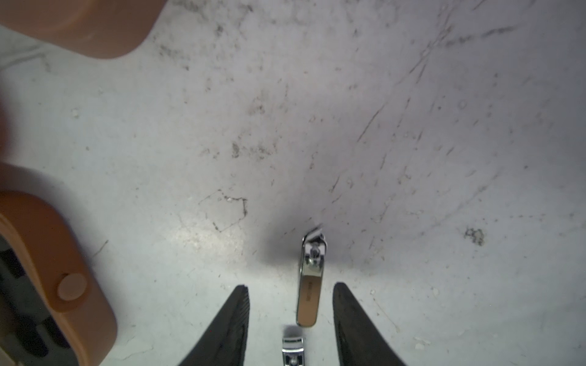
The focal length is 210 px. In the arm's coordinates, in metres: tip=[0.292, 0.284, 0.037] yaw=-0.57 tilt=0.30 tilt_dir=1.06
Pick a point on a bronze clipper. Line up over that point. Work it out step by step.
Bronze clipper: pixel (307, 284)
Going straight down, the gripper lands at: (291, 268)
Gap right in the picture ≈ 0.009 m
Gap up in the picture ≈ -0.004 m
Picture right, in the arm's axes = (cos(yaw), sin(yaw)) = (cos(-0.57), sin(-0.57)) = (0.842, -0.540)
Picture up, in the arm's axes = (-sin(yaw), cos(yaw)) = (0.540, 0.842)
Move = gap right × picture right + gap up × picture up = 0.009 × (0.842, -0.540) + (-0.004) × (0.540, 0.842) = (0.005, -0.008) m
Goal = tip + move = (0.292, 0.284) + (0.005, -0.008) = (0.297, 0.276) m
Length of the move = √(0.005² + (-0.008)²) = 0.009 m
Lined up before the move (within 0.02 m)? 0.009 < 0.02, so yes
